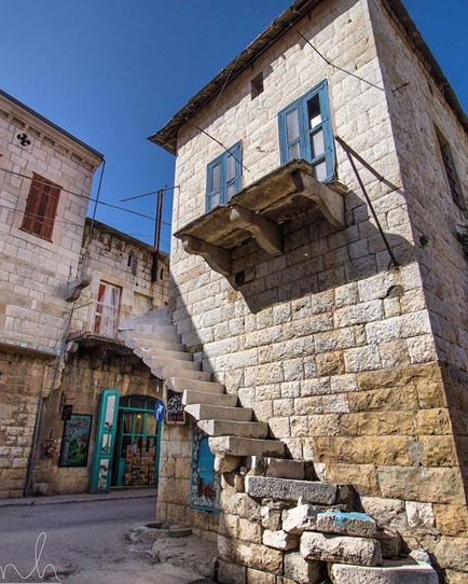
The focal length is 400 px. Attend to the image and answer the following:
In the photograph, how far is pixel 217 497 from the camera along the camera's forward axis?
17.7 feet

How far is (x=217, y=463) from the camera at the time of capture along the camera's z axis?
430 cm

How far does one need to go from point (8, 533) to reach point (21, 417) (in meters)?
4.96

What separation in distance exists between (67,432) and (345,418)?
937cm

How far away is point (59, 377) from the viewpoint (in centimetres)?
1108

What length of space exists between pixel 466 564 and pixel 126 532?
4.68 m

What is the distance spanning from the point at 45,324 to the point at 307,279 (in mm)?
8794

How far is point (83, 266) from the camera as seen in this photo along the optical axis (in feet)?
41.1

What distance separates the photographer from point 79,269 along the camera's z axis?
1236cm

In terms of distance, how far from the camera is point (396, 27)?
20.8ft

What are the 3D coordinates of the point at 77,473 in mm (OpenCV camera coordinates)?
(-4413, 5100, 11058)

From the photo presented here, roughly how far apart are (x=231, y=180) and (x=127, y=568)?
5.76m

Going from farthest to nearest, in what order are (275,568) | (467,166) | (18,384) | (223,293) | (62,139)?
(62,139) > (18,384) > (467,166) > (223,293) > (275,568)

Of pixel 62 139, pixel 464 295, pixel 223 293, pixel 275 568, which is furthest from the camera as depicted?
pixel 62 139

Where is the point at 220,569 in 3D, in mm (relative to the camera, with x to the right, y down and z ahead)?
(-140, 2802, 4061)

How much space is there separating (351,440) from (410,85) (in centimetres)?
517

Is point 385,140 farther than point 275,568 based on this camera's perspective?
Yes

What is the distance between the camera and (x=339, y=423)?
4357 millimetres

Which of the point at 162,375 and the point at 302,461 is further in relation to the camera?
the point at 162,375

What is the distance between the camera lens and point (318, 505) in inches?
147

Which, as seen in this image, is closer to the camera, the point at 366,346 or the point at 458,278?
the point at 366,346

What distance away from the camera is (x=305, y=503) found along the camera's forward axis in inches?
145

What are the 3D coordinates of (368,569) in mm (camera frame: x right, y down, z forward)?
(988, 2050, 3018)
